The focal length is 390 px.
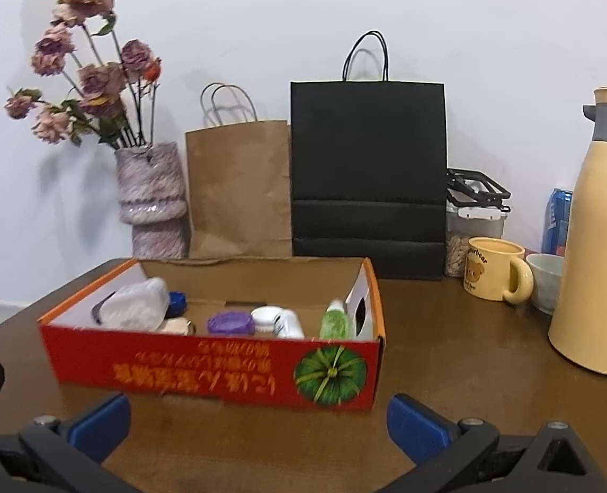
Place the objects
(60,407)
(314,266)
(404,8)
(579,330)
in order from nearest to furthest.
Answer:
1. (60,407)
2. (579,330)
3. (314,266)
4. (404,8)

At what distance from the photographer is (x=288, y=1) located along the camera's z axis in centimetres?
67.5

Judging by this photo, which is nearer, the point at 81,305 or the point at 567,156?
the point at 81,305

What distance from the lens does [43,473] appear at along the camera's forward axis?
0.193 feet

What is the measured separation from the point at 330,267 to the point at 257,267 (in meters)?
0.10

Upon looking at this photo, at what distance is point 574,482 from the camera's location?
5.1cm

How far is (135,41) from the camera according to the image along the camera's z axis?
0.55 m

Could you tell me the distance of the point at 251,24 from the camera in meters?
0.69

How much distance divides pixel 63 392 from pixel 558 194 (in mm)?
857

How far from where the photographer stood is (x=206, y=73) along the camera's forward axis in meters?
0.73

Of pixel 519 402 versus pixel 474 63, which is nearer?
pixel 519 402

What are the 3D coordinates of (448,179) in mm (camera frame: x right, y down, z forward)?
(248, -119, 635)

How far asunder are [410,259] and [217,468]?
1.600 ft

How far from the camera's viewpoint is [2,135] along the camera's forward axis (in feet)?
2.72

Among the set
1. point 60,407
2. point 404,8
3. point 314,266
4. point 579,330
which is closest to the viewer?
point 60,407

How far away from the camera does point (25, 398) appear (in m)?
0.31

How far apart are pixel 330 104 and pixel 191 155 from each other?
0.975ft

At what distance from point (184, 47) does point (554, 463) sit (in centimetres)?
86.0

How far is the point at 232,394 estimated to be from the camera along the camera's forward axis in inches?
12.67

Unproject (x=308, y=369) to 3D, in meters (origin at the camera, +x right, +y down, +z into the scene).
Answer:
(0.005, 0.098, 0.307)

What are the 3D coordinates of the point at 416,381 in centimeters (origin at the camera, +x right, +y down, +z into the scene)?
(11.4, 12.9, 36.1)

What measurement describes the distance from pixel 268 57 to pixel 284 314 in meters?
0.53

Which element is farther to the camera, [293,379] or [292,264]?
[292,264]
